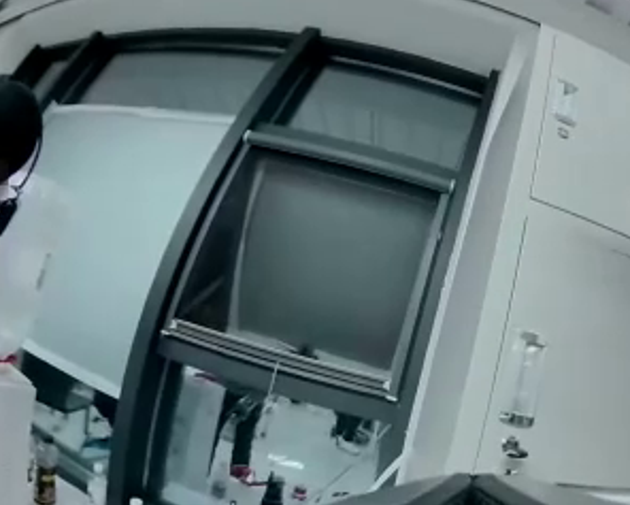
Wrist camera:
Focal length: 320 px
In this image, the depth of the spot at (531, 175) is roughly 363 mm.
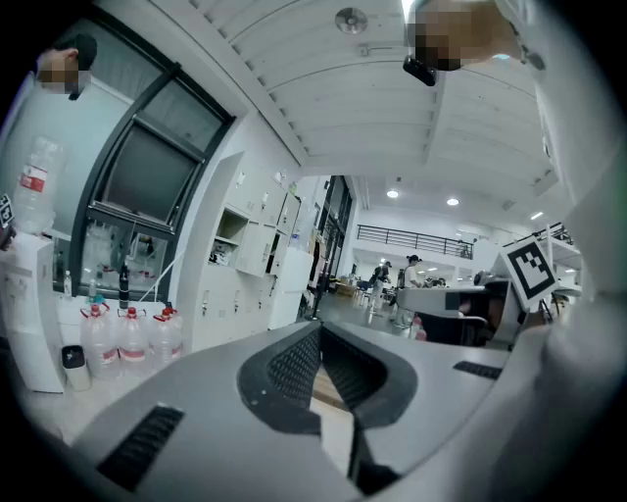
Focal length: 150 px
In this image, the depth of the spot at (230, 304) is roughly 1084 mm.
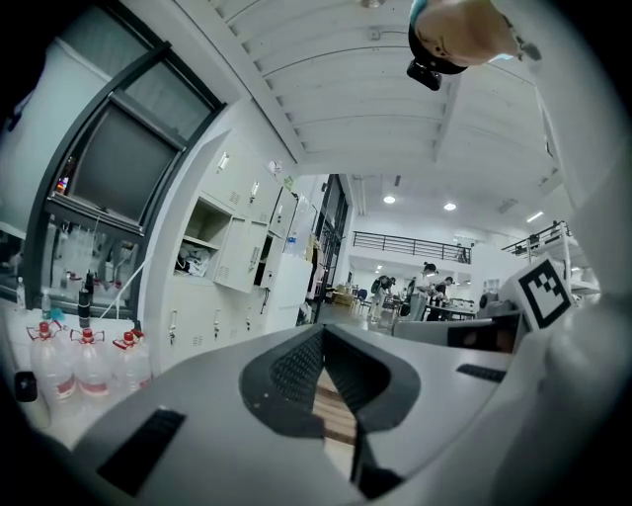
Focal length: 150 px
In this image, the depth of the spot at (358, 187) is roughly 5241 mm.
